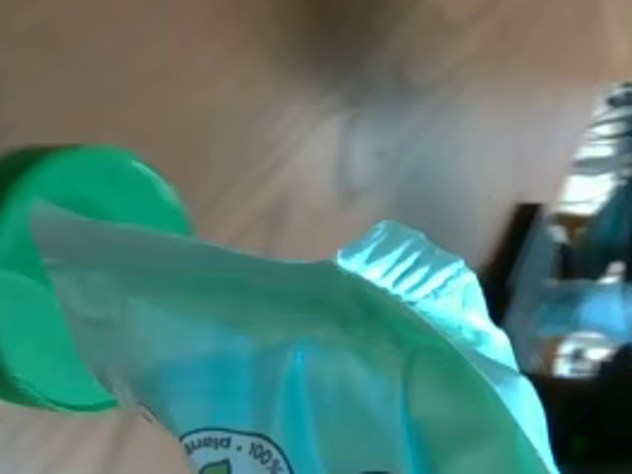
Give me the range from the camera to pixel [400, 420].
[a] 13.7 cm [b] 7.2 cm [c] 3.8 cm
[b] 7.2 cm
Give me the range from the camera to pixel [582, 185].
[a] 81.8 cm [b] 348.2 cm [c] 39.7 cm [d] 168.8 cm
[a] 81.8 cm
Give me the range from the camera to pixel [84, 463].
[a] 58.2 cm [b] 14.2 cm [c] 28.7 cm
[c] 28.7 cm
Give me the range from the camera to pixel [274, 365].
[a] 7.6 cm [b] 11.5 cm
[a] 7.6 cm
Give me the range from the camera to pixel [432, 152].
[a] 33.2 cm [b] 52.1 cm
[b] 52.1 cm
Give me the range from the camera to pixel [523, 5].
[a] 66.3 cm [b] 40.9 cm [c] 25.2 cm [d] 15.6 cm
[a] 66.3 cm
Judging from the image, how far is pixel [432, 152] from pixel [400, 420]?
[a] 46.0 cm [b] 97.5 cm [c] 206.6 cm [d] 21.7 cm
[a] 46.0 cm
